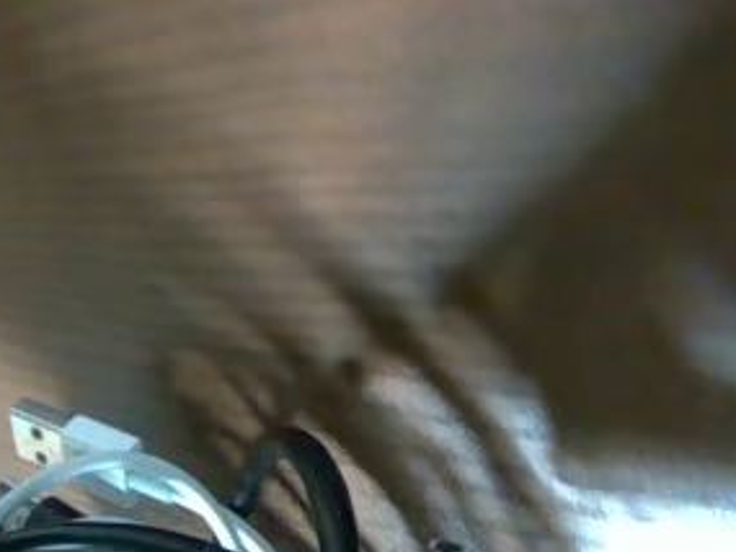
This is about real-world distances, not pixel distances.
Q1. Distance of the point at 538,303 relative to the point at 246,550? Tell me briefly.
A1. Close to 0.065 m.

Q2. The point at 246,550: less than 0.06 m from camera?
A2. no

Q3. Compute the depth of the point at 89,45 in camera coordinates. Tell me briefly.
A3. Depth: 0.131 m.

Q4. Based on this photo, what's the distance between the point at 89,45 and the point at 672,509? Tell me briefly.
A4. Just about 0.107 m.

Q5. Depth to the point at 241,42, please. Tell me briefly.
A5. Close to 0.114 m.

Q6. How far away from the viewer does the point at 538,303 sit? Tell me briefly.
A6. Roughly 0.101 m.

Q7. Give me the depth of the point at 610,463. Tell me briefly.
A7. About 0.102 m from the camera.

